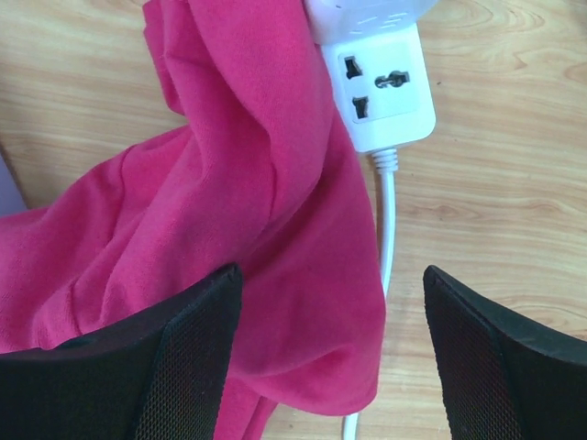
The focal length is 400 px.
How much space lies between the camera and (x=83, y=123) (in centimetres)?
21.8

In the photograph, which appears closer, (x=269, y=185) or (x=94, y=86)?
(x=269, y=185)

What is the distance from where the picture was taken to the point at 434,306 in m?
0.130

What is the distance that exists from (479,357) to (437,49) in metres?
0.187

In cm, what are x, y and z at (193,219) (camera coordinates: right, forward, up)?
(-3.3, 13.7, 0.0)

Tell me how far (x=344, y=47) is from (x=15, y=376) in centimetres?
17.9

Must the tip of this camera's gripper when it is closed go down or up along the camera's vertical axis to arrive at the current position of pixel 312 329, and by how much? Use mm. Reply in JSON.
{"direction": "down", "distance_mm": 26}

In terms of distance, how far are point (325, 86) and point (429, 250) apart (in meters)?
0.120

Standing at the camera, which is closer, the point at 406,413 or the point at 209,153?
the point at 209,153

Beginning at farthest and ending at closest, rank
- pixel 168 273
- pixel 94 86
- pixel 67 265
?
pixel 94 86, pixel 67 265, pixel 168 273

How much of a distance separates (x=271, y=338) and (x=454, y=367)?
0.249 ft

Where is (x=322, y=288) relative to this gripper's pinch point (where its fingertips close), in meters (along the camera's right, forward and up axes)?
(-0.001, 0.019, -0.009)

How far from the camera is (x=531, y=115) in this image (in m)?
0.220

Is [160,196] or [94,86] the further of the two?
[94,86]

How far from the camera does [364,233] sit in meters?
0.173

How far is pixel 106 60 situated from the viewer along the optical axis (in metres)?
0.216

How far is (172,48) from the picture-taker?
0.528 ft

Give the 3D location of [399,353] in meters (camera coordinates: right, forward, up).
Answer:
(0.063, 0.229, -0.079)

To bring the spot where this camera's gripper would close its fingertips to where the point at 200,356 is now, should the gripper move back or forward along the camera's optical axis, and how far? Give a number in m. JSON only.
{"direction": "back", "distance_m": 0.037}

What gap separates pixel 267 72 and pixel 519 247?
0.594ft

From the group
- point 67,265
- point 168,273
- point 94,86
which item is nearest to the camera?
point 168,273

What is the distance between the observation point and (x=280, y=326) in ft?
0.527

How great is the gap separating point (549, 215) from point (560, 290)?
0.047 metres

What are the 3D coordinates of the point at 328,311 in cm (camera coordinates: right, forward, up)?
(1.5, 16.6, -3.9)

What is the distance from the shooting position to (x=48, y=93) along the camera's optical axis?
0.217 meters

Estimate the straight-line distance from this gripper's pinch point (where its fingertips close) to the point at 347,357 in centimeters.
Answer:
4.6

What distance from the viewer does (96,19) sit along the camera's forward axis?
0.704ft
